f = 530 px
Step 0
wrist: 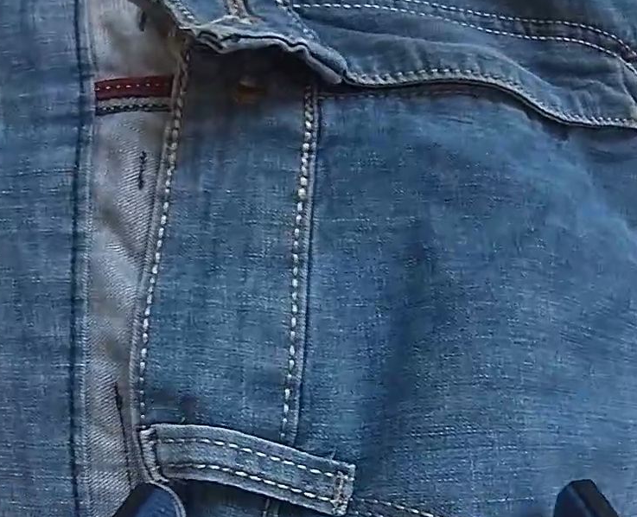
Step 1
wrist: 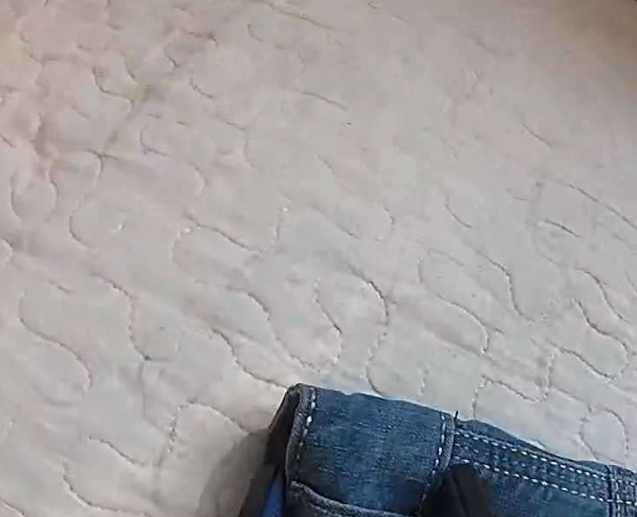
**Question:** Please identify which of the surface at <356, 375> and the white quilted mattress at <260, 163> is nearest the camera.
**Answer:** In the depth comparison of the surface at <356, 375> and the white quilted mattress at <260, 163>, the closer one is the surface at <356, 375>.

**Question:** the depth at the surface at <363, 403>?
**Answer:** Looking through the camera, the surface at <363, 403> is about 12.7 cm away.

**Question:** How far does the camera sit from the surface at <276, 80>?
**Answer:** The surface at <276, 80> has a depth from the camera of 19.4 cm.

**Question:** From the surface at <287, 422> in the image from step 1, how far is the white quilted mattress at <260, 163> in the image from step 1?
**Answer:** As the crow flies, the surface at <287, 422> in the image from step 1 to the white quilted mattress at <260, 163> in the image from step 1 is 9.1 cm.

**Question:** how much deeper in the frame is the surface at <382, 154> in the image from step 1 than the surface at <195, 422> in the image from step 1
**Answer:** The additional distance from the camera to the surface at <382, 154> in the image from step 1, beyond the surface at <195, 422> in the image from step 1, is 4.4 cm.

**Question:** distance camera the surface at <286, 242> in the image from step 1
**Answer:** The image puts the surface at <286, 242> in the image from step 1 at a depth of 16.8 cm.

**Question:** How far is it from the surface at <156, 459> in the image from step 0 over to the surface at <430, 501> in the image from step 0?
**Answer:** The distance separating the surface at <156, 459> in the image from step 0 and the surface at <430, 501> in the image from step 0 is roughly 5.9 cm.

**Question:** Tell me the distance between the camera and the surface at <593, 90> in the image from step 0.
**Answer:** The z-distance from the camera to the surface at <593, 90> in the image from step 0 is 15.3 cm.

